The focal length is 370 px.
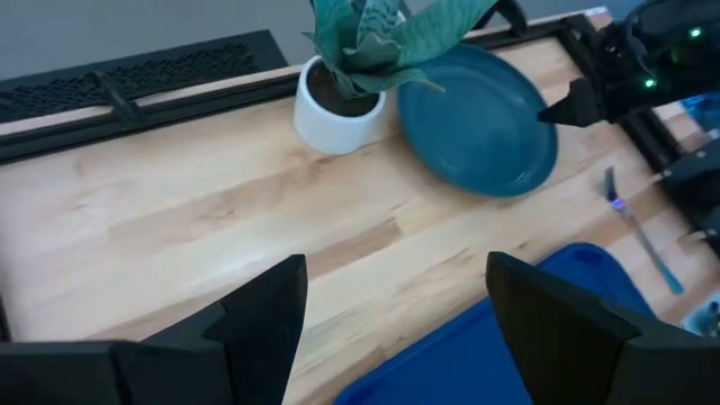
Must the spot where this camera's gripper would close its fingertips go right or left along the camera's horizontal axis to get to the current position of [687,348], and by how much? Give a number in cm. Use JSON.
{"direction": "right", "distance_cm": 3.4}

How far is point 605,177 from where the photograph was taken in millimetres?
570

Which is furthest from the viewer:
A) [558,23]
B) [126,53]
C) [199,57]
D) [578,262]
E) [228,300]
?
[126,53]

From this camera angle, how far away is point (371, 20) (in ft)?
1.080

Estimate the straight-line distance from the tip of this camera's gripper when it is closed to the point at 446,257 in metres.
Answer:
0.352

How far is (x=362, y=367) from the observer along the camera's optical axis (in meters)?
0.373

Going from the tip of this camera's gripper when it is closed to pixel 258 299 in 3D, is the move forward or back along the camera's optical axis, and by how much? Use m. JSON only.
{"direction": "back", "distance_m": 0.035}

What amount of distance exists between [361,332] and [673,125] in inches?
27.63

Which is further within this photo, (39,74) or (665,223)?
(39,74)

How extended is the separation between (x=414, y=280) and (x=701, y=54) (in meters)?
0.367

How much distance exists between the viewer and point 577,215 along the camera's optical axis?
0.531m

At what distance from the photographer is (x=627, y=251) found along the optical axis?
1.739 ft

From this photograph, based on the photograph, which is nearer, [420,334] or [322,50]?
[322,50]

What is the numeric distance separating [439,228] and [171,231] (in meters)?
0.305

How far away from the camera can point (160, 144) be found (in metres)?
0.401

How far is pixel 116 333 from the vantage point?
1.074 ft

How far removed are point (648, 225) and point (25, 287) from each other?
786 mm

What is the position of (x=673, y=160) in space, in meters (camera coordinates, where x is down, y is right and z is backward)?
(-0.078, 0.529, -0.615)

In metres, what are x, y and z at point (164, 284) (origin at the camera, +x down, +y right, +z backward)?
(0.076, -0.193, -0.353)

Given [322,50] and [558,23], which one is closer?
[322,50]

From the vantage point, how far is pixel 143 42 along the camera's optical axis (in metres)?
1.363

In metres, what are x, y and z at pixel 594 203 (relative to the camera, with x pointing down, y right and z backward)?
(-0.005, 0.352, -0.549)

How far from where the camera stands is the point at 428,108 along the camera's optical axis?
0.520m

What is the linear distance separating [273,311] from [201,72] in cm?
80.4

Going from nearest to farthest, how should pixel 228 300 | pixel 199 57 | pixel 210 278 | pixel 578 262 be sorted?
pixel 228 300
pixel 210 278
pixel 578 262
pixel 199 57

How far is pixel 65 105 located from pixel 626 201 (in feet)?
3.308

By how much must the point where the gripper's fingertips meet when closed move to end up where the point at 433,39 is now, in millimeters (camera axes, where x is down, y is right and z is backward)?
(-163, 51, -205)
